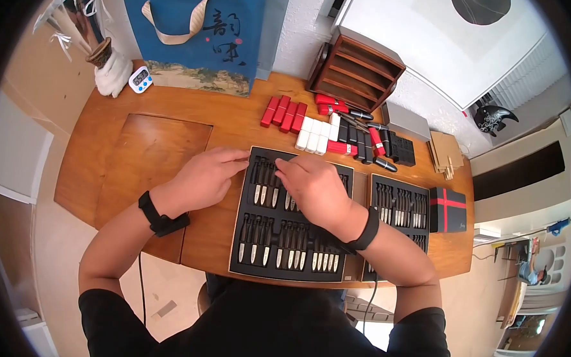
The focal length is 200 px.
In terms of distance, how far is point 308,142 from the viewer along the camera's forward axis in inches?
16.12

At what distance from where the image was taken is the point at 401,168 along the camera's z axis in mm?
470

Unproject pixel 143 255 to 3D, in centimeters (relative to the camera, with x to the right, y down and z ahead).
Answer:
(-86.2, 46.4, 89.8)

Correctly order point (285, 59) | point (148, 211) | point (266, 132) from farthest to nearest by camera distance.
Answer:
point (285, 59) > point (266, 132) > point (148, 211)

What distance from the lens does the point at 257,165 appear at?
0.382 meters

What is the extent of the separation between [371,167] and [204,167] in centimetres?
36.6

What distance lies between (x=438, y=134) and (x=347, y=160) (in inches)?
16.06

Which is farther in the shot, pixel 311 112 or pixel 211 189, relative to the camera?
pixel 311 112

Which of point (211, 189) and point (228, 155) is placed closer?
point (211, 189)

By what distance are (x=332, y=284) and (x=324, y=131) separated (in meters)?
0.326

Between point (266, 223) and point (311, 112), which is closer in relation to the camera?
point (266, 223)

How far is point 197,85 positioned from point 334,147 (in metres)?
0.349

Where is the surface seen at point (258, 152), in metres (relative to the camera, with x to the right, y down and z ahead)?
(-0.053, -0.052, 0.380)

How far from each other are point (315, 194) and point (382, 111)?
41.9 cm

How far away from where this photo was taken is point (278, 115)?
410mm

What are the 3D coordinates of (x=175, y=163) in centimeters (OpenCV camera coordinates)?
(-22.9, -3.1, 36.5)

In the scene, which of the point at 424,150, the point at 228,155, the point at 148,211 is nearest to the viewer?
the point at 148,211

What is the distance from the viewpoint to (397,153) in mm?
457

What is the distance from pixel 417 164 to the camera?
49.4 cm

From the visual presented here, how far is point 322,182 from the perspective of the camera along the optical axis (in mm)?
251

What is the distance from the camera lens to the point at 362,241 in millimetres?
269

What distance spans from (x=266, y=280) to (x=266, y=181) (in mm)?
191

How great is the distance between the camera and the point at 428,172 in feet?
1.632
